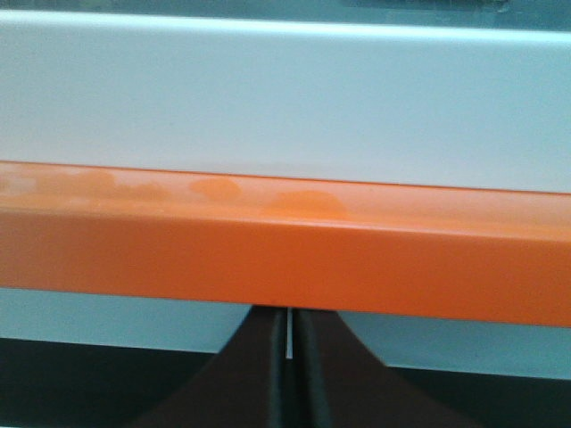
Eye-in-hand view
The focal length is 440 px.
**Which is the closer of the two, the spot at pixel (x=476, y=159) or the spot at pixel (x=246, y=346)? Reply in plain English.**
In this photo, of the spot at pixel (x=476, y=159) and the spot at pixel (x=246, y=346), the one closer to the camera is the spot at pixel (x=246, y=346).

**At which pixel can you see an orange bar, and how far away, in centimeters?**
(x=285, y=259), 9.6 cm

**how far away is the spot at pixel (x=224, y=136) from the camera in this shot
Reply in plain English.**
The spot at pixel (x=224, y=136) sits 10.7 cm from the camera.

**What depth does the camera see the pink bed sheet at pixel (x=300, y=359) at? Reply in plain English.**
I'd need a view that shows the pink bed sheet, and this one doesn't.

